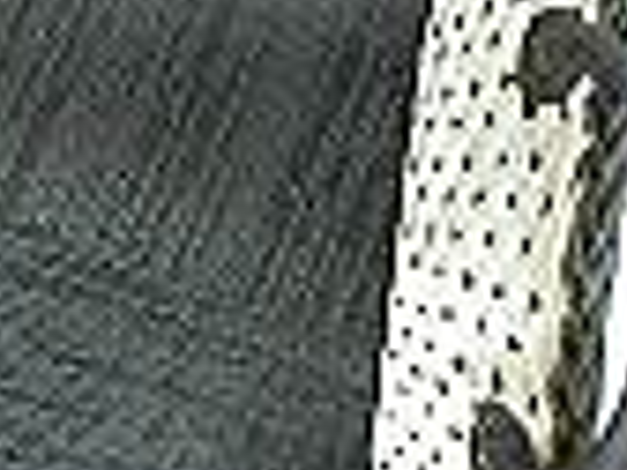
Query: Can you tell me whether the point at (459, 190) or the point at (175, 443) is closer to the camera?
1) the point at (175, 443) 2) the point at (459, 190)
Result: 2) the point at (459, 190)
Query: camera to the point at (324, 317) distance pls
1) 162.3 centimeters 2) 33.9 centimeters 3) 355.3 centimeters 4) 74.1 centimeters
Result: 2) 33.9 centimeters
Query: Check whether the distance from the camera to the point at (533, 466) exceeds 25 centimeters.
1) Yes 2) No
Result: 2) No
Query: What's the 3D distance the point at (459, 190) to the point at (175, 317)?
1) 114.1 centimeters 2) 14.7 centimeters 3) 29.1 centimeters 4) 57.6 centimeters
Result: 2) 14.7 centimeters
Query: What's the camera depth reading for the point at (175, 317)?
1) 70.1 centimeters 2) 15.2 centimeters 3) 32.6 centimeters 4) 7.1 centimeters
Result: 3) 32.6 centimeters
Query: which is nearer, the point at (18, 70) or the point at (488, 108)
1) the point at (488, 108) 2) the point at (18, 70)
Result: 1) the point at (488, 108)
